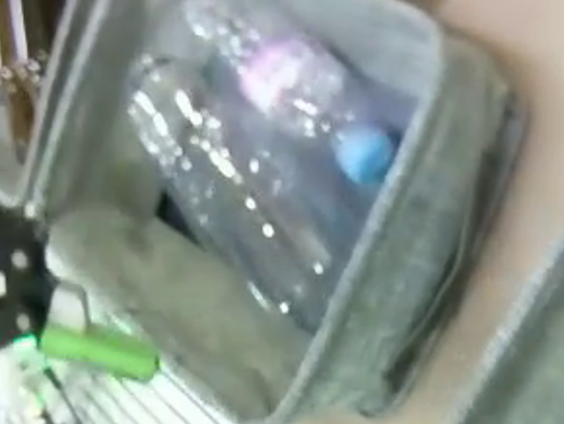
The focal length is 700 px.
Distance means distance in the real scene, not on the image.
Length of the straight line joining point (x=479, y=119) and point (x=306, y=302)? 0.177 m
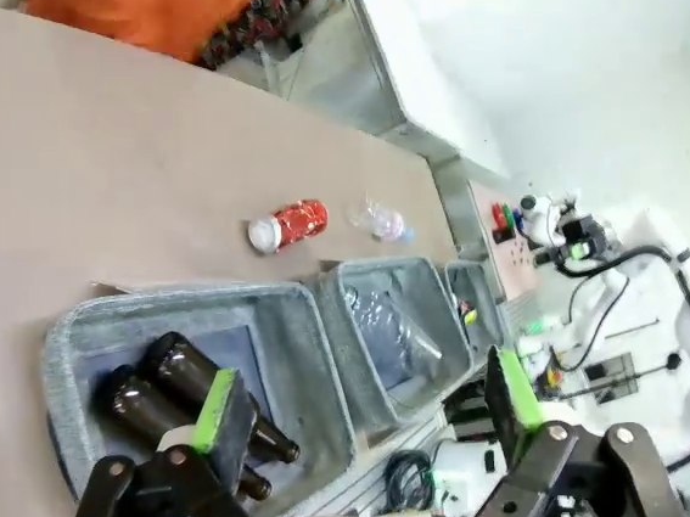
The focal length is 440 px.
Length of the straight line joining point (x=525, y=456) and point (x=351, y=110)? 2.202 m
